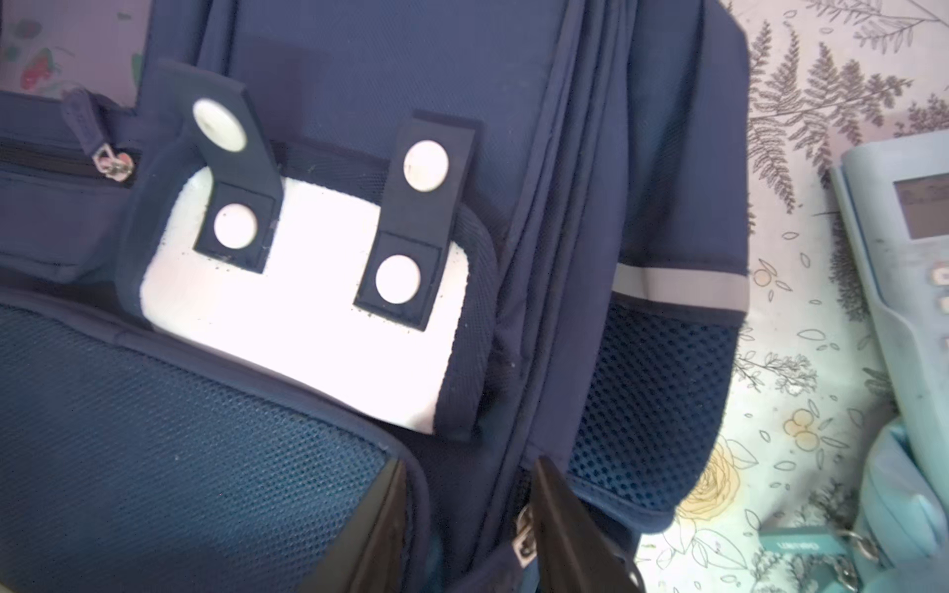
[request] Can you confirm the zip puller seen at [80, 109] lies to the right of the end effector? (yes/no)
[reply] No
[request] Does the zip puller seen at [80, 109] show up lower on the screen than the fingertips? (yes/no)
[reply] No.
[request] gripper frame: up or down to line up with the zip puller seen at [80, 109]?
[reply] Up.
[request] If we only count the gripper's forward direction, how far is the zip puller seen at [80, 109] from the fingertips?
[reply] Approximately 8.7 centimetres.
